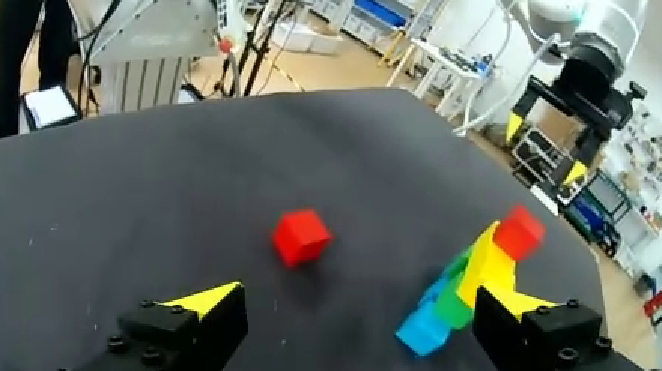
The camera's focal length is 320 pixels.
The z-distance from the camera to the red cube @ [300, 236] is 23.4 centimeters.
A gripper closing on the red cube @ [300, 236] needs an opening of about 4.3 centimeters.
